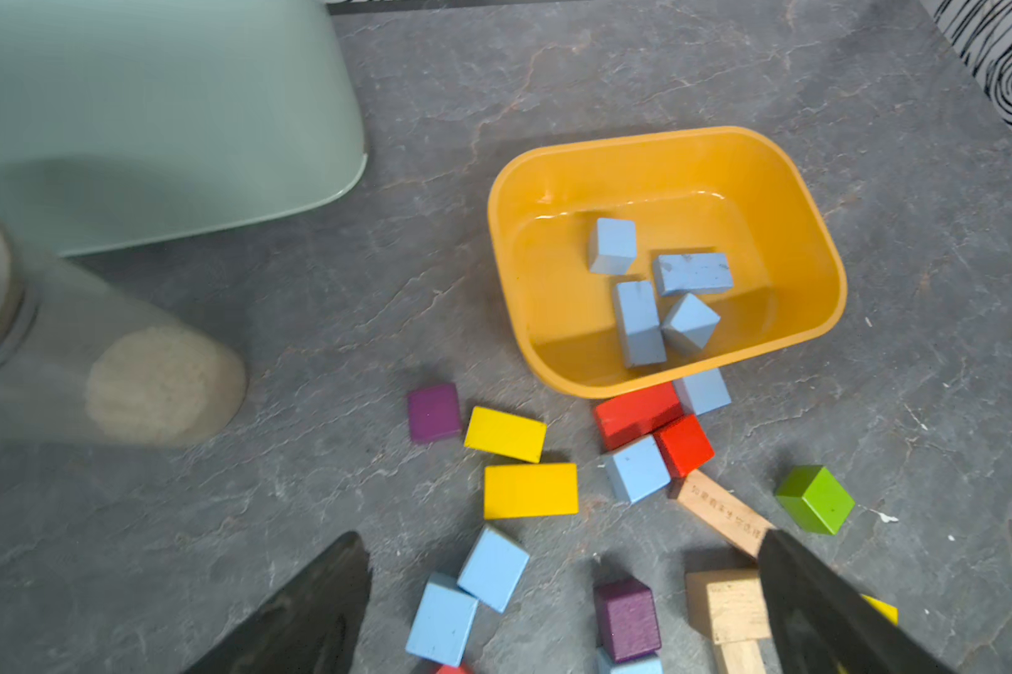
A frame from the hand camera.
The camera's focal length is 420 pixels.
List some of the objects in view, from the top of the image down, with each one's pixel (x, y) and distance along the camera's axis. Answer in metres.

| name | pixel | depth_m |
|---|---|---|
| yellow plastic bin | [733, 191] | 0.369 |
| blue block | [612, 248] | 0.312 |
| blue block | [699, 273] | 0.337 |
| blue block | [689, 325] | 0.305 |
| blue block | [642, 342] | 0.309 |
| blue block | [700, 393] | 0.293 |
| purple block | [434, 415] | 0.255 |
| red block | [621, 420] | 0.291 |
| yellow block | [514, 436] | 0.276 |
| red block | [684, 446] | 0.279 |
| blue block | [636, 470] | 0.267 |
| yellow block | [522, 491] | 0.265 |
| green cube | [810, 494] | 0.283 |
| natural wooden block | [743, 527] | 0.283 |
| blue block | [491, 572] | 0.234 |
| natural wooden block | [726, 607] | 0.251 |
| purple block | [626, 614] | 0.240 |
| blue block | [442, 626] | 0.222 |

